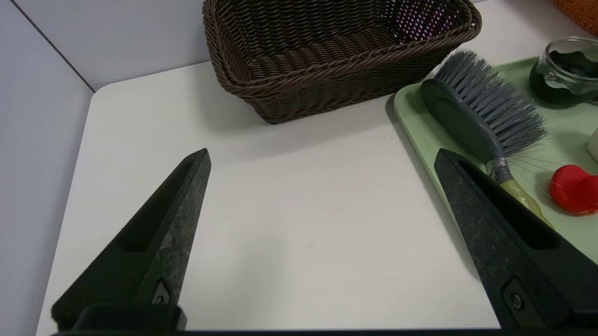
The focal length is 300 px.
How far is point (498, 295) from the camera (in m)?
0.08
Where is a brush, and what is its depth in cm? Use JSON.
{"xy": [484, 111], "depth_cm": 32.2}
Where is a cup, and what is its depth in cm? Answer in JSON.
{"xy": [563, 75], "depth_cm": 33.7}
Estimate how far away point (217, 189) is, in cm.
35.9
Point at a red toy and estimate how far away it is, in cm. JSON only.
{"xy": [573, 185], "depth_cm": 29.0}
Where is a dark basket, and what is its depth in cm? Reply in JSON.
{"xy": [310, 56], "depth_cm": 45.5}
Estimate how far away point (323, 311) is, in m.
0.28
